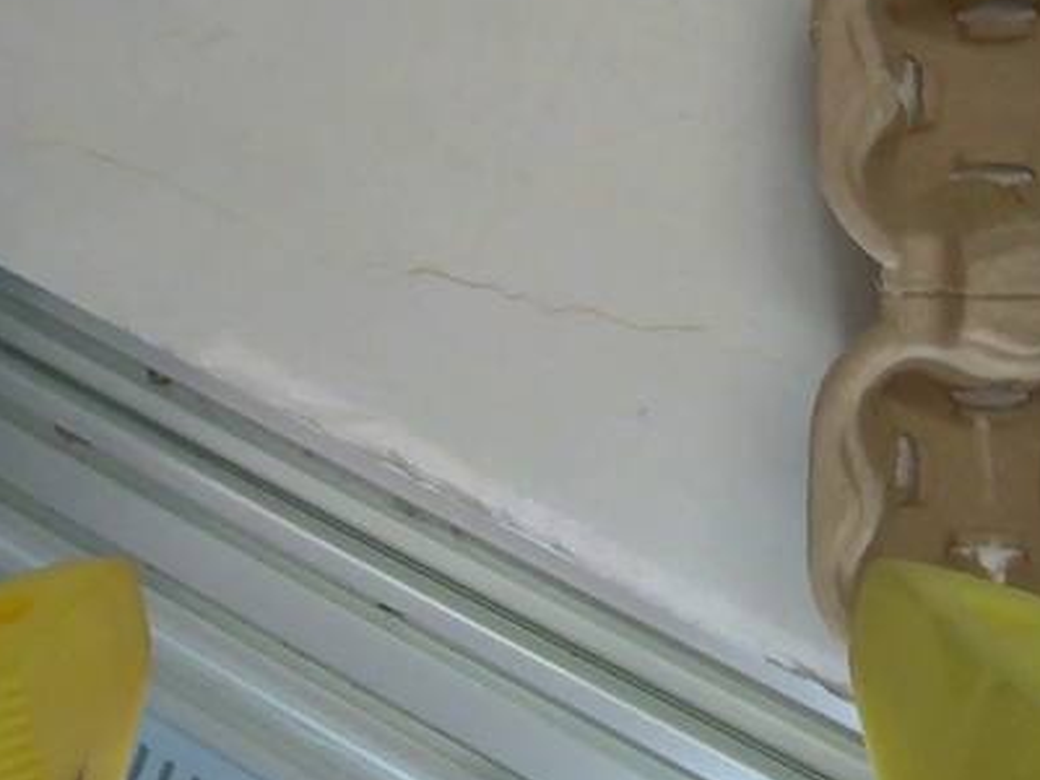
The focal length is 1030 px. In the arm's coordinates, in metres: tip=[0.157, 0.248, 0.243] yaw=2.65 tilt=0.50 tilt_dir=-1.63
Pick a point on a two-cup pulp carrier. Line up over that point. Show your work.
Two-cup pulp carrier: at (1036, 227)
Where the gripper would land: (663, 350)
Gap right in the picture ≈ 0.096 m
Gap up in the picture ≈ 0.038 m
Picture right, in the arm's axes = (cos(yaw), sin(yaw)) = (cos(2.65), sin(2.65)) = (-0.882, 0.472)
Picture up, in the arm's axes = (-sin(yaw), cos(yaw)) = (-0.472, -0.882)
Move = gap right * picture right + gap up * picture up = 0.096 * (-0.882, 0.472) + 0.038 * (-0.472, -0.882) = (-0.103, 0.012) m
New position = tip + move = (0.157, 0.248) + (-0.103, 0.012) = (0.054, 0.260) m
Distance to move = sqrt((-0.103)^2 + 0.012^2) = 0.104 m
Lined up before moving (within 0.02 m)? 0.104 >= 0.02, so no
